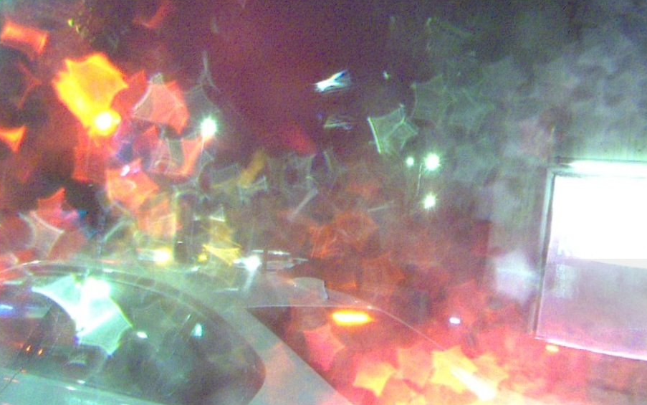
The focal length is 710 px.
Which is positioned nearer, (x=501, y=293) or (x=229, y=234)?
(x=501, y=293)

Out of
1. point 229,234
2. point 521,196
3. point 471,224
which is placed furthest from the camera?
point 229,234

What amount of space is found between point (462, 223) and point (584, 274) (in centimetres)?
684

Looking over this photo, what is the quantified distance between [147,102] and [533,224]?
189 feet

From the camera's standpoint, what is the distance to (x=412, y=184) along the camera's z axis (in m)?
35.3

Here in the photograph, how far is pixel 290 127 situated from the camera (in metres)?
28.9

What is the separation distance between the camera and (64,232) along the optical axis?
5633 cm

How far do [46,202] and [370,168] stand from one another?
89.4 ft

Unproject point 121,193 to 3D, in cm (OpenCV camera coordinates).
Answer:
(-358, -14, 1269)

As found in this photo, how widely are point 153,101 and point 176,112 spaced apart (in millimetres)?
18367

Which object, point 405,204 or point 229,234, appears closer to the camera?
point 405,204

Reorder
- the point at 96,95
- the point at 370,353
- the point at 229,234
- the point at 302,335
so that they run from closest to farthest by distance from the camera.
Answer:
the point at 302,335 → the point at 370,353 → the point at 96,95 → the point at 229,234

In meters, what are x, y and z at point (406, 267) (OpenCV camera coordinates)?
(1.84, 1.40, 15.60)

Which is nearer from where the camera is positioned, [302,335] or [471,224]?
[302,335]

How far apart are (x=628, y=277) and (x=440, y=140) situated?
90.1 feet

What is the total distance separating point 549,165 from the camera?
11.0m

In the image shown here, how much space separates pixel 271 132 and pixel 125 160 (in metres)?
16.9

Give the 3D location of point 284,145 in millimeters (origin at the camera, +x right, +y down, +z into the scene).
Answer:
(-1591, -2195, 28954)

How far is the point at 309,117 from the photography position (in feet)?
98.1

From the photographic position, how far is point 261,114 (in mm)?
29126

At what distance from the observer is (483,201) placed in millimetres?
17829

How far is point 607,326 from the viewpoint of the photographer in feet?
33.3

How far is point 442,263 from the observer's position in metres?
15.5
